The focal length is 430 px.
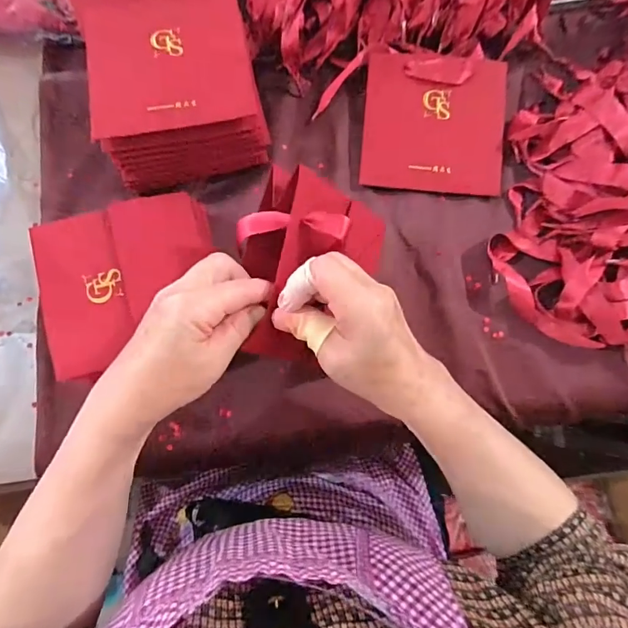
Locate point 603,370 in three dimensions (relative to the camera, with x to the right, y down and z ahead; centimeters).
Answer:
(26.9, 5.2, 40.7)

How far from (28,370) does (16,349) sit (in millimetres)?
24

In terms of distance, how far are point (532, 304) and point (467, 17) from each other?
0.302m

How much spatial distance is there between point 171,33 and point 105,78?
7.3cm

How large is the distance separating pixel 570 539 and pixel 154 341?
316 millimetres

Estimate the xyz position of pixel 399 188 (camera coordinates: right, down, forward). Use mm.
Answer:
(86, -128, 441)

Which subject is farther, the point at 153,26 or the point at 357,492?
the point at 357,492

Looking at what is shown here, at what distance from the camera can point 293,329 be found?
0.295 metres

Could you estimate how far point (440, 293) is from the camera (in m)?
0.416

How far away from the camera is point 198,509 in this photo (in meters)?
0.455

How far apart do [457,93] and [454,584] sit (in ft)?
1.422

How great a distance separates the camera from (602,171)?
0.397 metres

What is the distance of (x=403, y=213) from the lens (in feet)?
1.431

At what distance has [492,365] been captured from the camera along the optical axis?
0.405 meters

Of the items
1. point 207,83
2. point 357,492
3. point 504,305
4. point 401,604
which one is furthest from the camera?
point 357,492

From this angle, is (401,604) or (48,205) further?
(48,205)

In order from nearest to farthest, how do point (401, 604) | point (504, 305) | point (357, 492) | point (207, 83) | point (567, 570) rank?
point (401, 604), point (567, 570), point (207, 83), point (504, 305), point (357, 492)

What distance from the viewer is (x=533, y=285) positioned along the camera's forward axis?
41.0cm

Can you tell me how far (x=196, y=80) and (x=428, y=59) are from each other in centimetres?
23.5

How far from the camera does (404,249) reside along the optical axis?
42.5 cm

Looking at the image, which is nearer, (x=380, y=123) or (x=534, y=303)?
(x=534, y=303)

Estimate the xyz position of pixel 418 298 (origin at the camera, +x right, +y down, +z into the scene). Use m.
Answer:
(0.100, -0.014, 0.417)

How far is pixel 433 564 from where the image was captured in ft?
0.966
